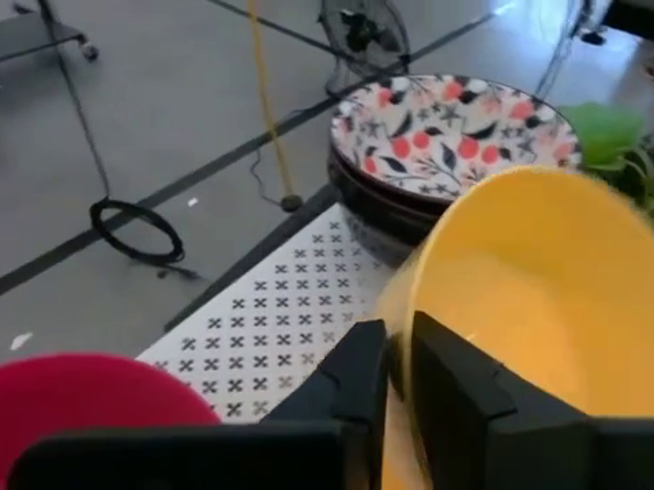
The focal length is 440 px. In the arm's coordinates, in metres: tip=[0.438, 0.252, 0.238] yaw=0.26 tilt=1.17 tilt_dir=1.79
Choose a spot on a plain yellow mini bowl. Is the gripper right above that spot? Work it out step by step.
Plain yellow mini bowl: pixel (564, 300)
Going straight down, the gripper lands at: (390, 326)
Gap right in the picture ~ 0.070 m
Gap up in the picture ~ 0.036 m
Picture right, in the arm's axes = (cos(yaw), sin(yaw)) = (cos(0.26), sin(0.26)) = (0.966, 0.257)
Picture up, in the arm's axes = (-sin(yaw), cos(yaw)) = (-0.257, 0.966)
Move = gap right * picture right + gap up * picture up = 0.070 * (0.966, 0.257) + 0.036 * (-0.257, 0.966) = (0.058, 0.053) m
New position = tip + move = (0.438, 0.252) + (0.058, 0.053) = (0.496, 0.305) m
Length of the move = sqrt(0.058**2 + 0.053**2) = 0.079 m
Lined up (within 0.02 m)? 0.079 >= 0.02, so no
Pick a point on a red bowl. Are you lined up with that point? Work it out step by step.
Red bowl: pixel (61, 396)
Going straight down, the gripper lands at: (390, 326)
Gap right in the picture ~ -0.099 m
Gap up in the picture ~ 0.004 m
Picture right, in the arm's axes = (cos(yaw), sin(yaw)) = (cos(0.26), sin(0.26)) = (0.966, 0.257)
Picture up, in the arm's axes = (-sin(yaw), cos(yaw)) = (-0.257, 0.966)
Move = gap right * picture right + gap up * picture up = -0.099 * (0.966, 0.257) + 0.004 * (-0.257, 0.966) = (-0.097, -0.022) m
New position = tip + move = (0.438, 0.252) + (-0.097, -0.022) = (0.341, 0.230) m
Length of the move = sqrt((-0.097)**2 + (-0.022)**2) = 0.099 m
Lined up (within 0.02 m)? 0.099 >= 0.02, so no
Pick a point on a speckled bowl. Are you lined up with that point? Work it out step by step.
Speckled bowl: pixel (455, 129)
Going straight down, the gripper lands at: (390, 326)
Gap right in the picture ~ 0.055 m
Gap up in the picture ~ 0.173 m
Picture right, in the arm's axes = (cos(yaw), sin(yaw)) = (cos(0.26), sin(0.26)) = (0.966, 0.257)
Picture up, in the arm's axes = (-sin(yaw), cos(yaw)) = (-0.257, 0.966)
Move = gap right * picture right + gap up * picture up = 0.055 * (0.966, 0.257) + 0.173 * (-0.257, 0.966) = (0.009, 0.181) m
New position = tip + move = (0.438, 0.252) + (0.009, 0.181) = (0.447, 0.433) m
Length of the move = sqrt(0.009**2 + 0.181**2) = 0.181 m
Lined up (within 0.02 m)? 0.181 >= 0.02, so no
